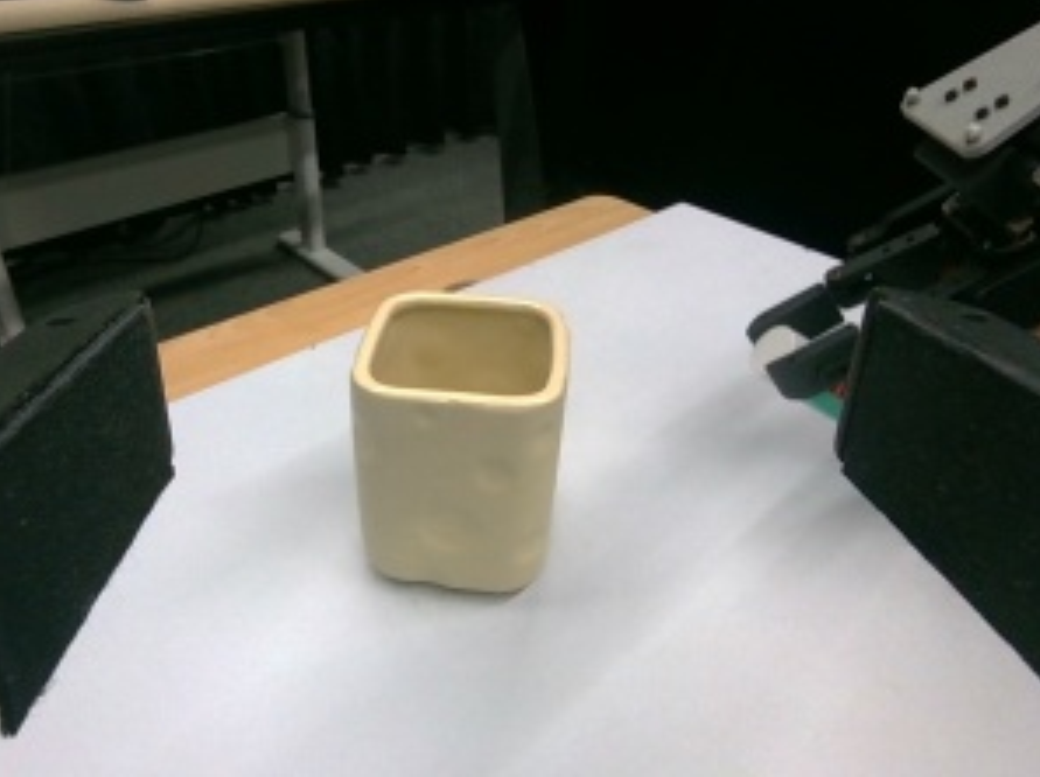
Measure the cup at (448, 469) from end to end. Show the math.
True span ~ 12.5 cm
Edges: (435, 585), (469, 300)
Apparent span = sqrt((469 - 435)**2 + (585 - 300)**2) = 287 px
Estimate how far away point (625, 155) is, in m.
1.41
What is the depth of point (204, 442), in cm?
42.6
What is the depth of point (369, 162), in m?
2.65
